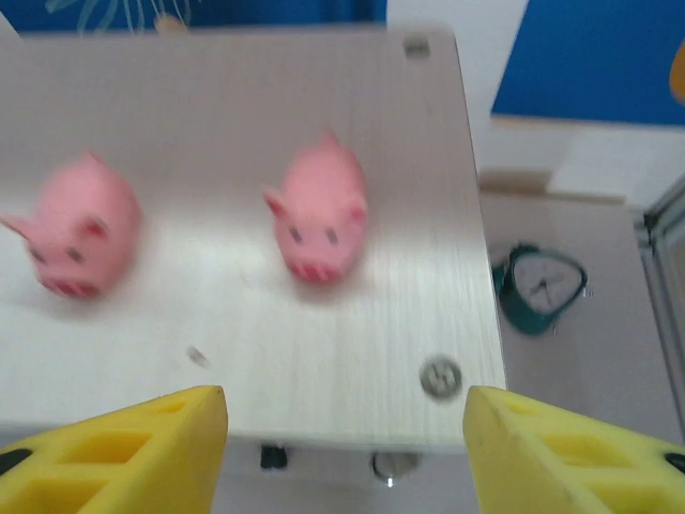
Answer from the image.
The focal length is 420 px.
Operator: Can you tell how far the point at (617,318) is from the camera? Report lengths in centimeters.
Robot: 49.2 cm.
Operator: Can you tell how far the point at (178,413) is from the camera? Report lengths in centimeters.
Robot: 7.6 cm.
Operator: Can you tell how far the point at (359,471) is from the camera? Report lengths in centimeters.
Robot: 37.0 cm.
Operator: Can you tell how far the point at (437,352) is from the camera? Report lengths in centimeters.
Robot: 13.2 cm.
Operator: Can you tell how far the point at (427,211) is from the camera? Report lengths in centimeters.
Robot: 15.8 cm.
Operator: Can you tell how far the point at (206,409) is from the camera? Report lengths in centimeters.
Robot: 8.2 cm.
